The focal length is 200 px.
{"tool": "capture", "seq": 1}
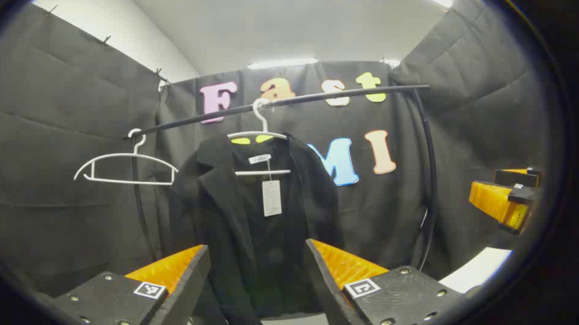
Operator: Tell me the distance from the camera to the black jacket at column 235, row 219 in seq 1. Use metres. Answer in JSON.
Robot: {"value_m": 0.328}
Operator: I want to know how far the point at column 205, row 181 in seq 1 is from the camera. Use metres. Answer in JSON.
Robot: {"value_m": 0.302}
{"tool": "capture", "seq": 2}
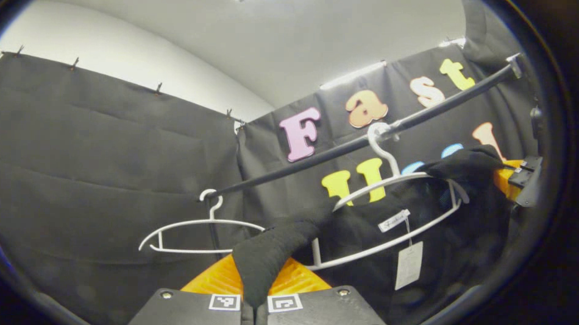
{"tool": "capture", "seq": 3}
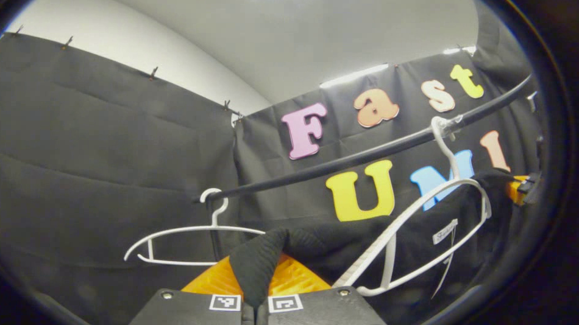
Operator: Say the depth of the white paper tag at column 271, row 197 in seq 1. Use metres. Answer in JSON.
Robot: {"value_m": 0.487}
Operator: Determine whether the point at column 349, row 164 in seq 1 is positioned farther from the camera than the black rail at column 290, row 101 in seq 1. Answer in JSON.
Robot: {"value": true}
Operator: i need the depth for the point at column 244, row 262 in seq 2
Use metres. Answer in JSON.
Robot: {"value_m": 0.107}
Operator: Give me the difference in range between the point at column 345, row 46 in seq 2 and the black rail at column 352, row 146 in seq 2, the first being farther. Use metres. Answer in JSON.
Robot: {"value_m": 1.805}
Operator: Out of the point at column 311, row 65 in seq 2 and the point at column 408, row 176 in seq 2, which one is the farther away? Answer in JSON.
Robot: {"value": "point at column 311, row 65 in seq 2"}
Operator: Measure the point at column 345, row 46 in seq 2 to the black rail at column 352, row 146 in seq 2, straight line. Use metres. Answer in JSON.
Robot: {"value_m": 2.569}
